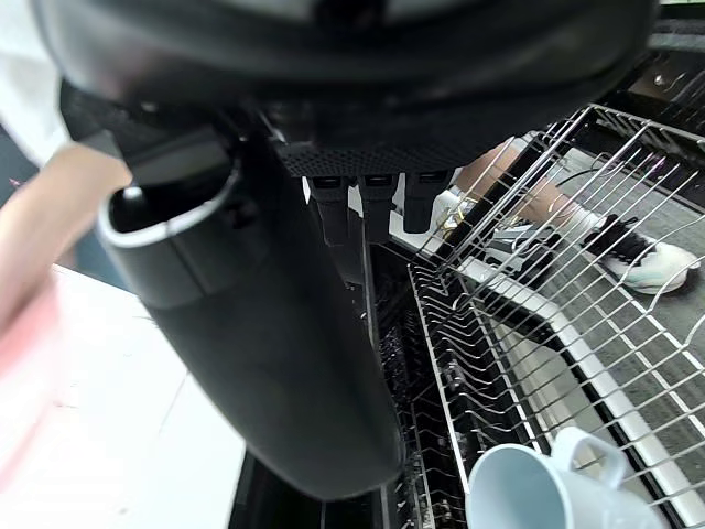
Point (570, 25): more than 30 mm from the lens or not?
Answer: yes
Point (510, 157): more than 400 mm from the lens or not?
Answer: yes
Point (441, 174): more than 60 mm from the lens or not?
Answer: yes
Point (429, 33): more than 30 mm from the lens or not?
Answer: yes
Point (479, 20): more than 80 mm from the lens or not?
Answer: no
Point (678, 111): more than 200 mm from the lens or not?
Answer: yes
